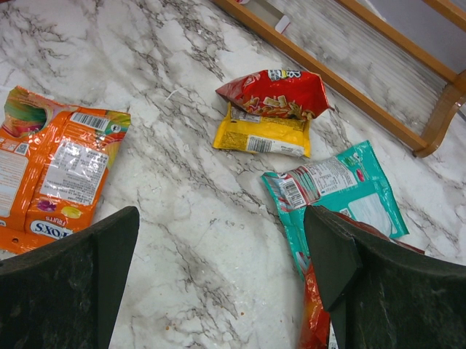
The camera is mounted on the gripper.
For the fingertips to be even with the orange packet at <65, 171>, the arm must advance 11.0 centimeters.
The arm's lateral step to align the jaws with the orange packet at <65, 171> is 16.4 centimeters to the left.
